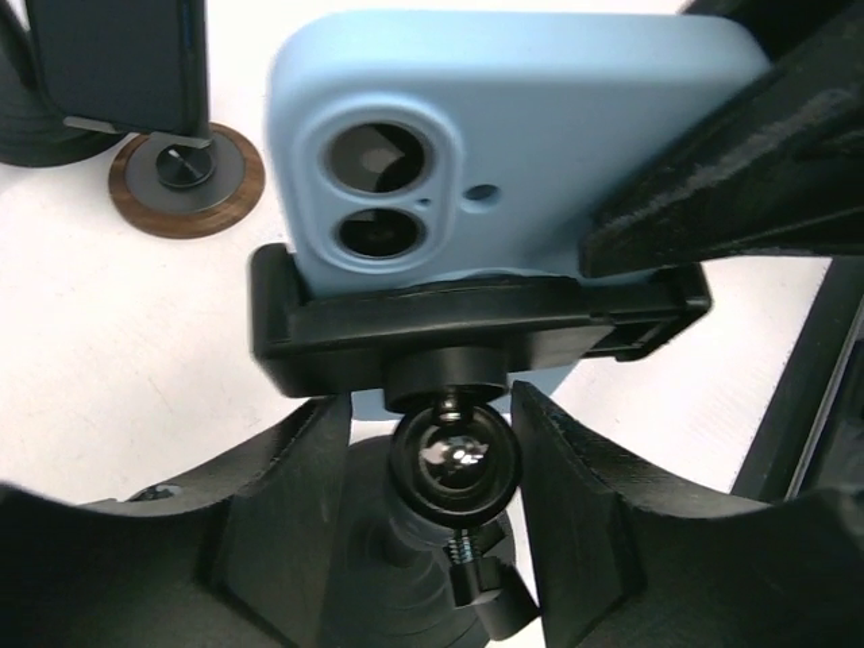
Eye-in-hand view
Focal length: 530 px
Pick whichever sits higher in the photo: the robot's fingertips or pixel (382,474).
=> the robot's fingertips
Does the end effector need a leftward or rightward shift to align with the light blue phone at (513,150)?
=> right
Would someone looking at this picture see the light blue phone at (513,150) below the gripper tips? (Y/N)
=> N
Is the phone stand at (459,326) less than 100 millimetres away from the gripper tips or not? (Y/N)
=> Y
